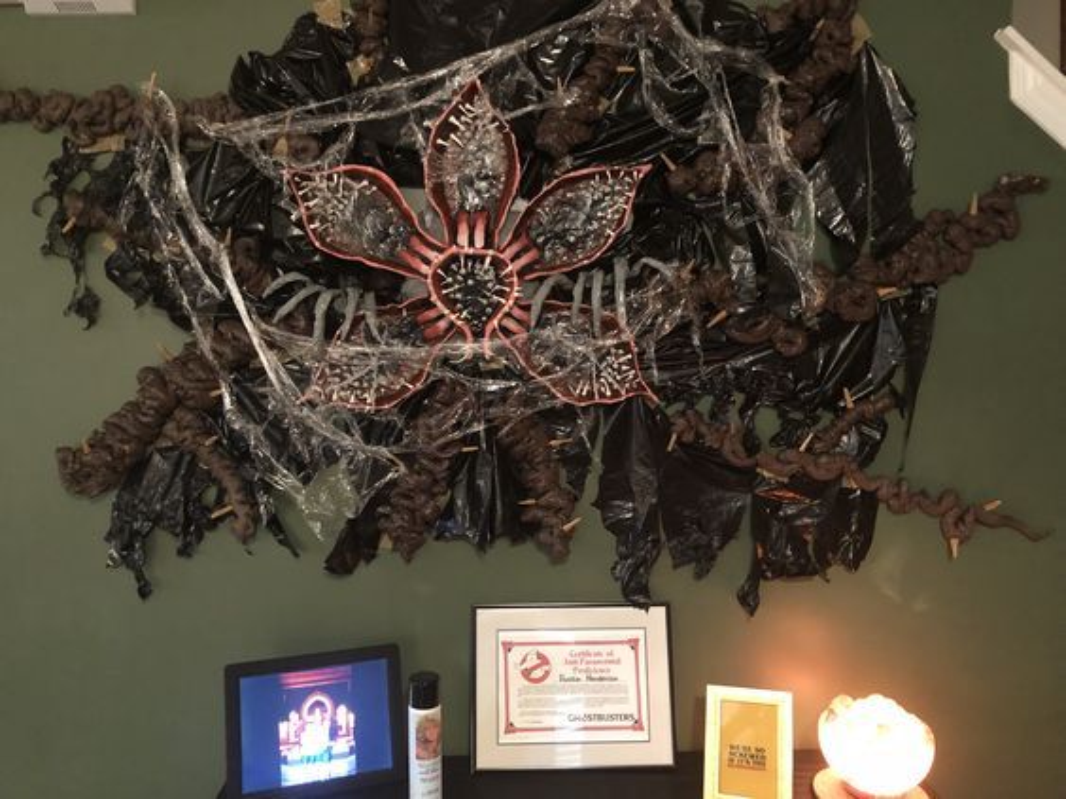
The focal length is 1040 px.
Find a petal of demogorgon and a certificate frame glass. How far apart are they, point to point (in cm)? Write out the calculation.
Petal of demogorgon: at (471, 169), depth: about 181.9 cm
Certificate frame glass: at (571, 686), depth: about 197.4 cm
Difference across the image: about 96.4 cm
Depth difference = 197.4 - 181.9 = 15.5 cm
Straight-line distance = sqrt(difference across the image^2 + depth difference^2) = sqrt(96.4^2 + 15.5^2) = 97.6 cm
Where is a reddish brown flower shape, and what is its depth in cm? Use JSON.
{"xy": [471, 263], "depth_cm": 186.4}
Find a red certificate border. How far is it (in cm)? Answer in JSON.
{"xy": [584, 728], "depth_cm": 196.6}
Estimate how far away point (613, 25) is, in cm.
181.9
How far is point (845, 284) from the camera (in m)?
1.914
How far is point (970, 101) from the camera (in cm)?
196.1
